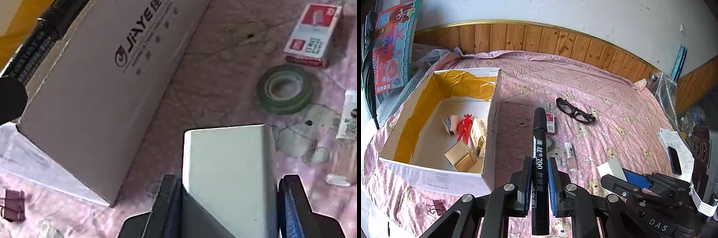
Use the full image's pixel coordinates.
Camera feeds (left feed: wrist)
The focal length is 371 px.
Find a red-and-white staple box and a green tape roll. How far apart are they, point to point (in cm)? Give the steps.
Red-and-white staple box: pixel (313, 34), depth ≈ 33.5 cm
Green tape roll: pixel (287, 86), depth ≈ 31.8 cm
Difference across the image ≈ 5.6 cm
Depth difference = 33.5 − 31.8 = 1.7 cm
Distance = √(difference across the image² + depth difference²) = √(5.6² + 1.7²) = 5.9 cm
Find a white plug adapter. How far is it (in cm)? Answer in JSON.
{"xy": [229, 188], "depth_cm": 11.1}
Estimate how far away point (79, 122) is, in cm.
26.2
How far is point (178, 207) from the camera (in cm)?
10.9
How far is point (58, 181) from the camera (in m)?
0.304
